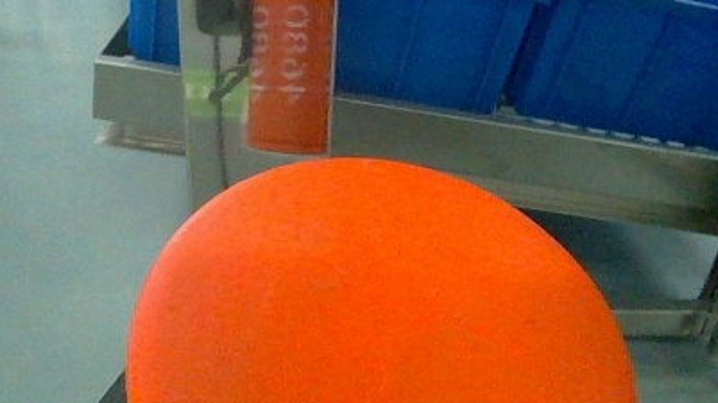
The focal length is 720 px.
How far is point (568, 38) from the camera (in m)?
0.830
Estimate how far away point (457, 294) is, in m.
0.067
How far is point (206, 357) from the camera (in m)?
0.066
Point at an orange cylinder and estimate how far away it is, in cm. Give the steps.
Position in the image: (384, 389)
Edge pixels: (128, 394), (636, 394)
Size in pixels = 636 - 128 = 508 px
True size ≈ 4.7 cm
Depth = focal length × true size / size in pixels = 720 × 4.7 / 508 = 6.7 cm
